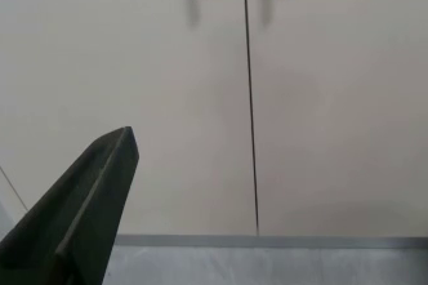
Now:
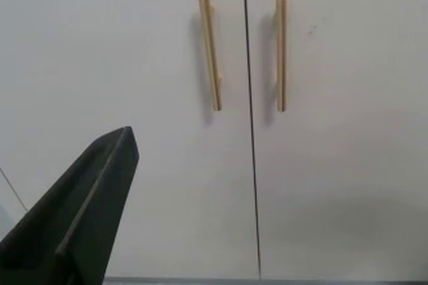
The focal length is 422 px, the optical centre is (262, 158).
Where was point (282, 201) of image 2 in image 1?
[283, 133]
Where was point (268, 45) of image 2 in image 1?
out of view
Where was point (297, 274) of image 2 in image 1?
[299, 229]
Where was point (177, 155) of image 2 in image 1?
[158, 68]
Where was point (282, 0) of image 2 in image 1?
out of view
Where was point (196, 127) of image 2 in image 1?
[180, 27]
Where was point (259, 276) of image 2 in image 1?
[257, 233]
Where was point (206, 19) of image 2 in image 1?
out of view
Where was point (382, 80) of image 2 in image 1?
out of view
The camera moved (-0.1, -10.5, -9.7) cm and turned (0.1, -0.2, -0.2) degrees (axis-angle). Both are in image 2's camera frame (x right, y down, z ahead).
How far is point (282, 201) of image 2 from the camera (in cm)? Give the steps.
Match in image 1: (283, 133)
Lens distortion: small
Corrected for the turn = (283, 133) rotated by (-0.1, 0.2, 0.2) degrees = (285, 134)
Parallax in y = 134 - 201 = -67 px
Pixels from centre = 134 - 158 = -24 px
Depth = (focal length × move down - pixels from centre × move ahead) / parallax = (422 × (-10.5) - (-24) × (-9.7)) / (-67) = (-4431 - 232.8) / (-67) = -4663.8 / (-67) = 69.6 cm
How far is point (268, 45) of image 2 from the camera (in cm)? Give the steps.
Match in image 1: out of view, so can't triangulate
Depth by eye ≈ 48.7 cm
